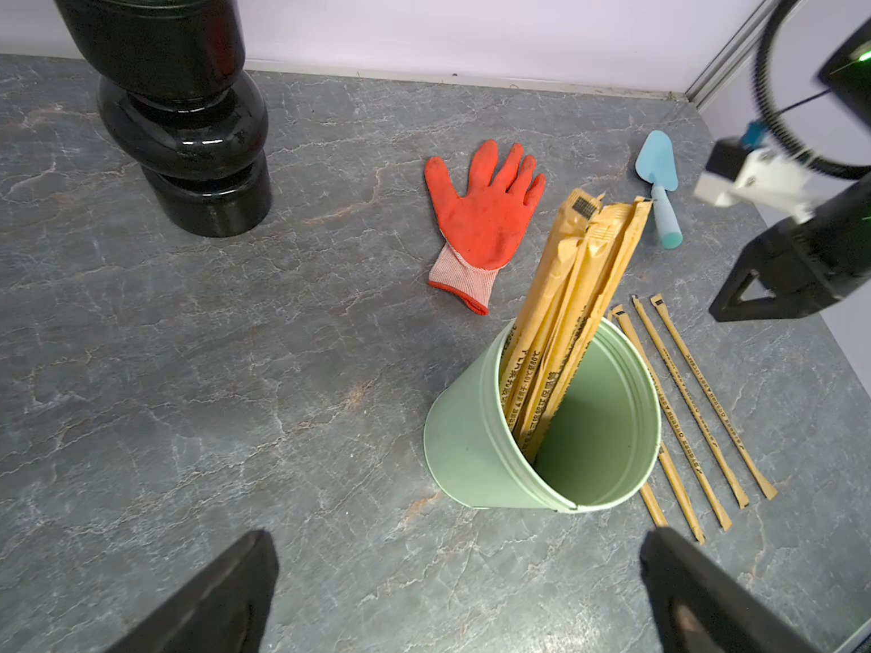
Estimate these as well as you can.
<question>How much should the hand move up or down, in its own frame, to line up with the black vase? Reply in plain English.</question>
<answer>For the arm to point straight at the black vase, its up/down shift in the gripper's own frame is 0.102 metres up.</answer>
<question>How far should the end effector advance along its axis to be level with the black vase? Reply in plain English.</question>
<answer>Measured along the approach axis, the fingertips are short of the black vase by 0.206 metres.</answer>
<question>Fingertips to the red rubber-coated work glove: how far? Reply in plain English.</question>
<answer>The straight-line distance between the gripper tips and the red rubber-coated work glove is 0.371 metres.</answer>
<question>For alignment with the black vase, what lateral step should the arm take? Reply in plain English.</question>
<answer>The horizontal offset in the image from the tool tip to the black vase is 0.166 metres left.</answer>
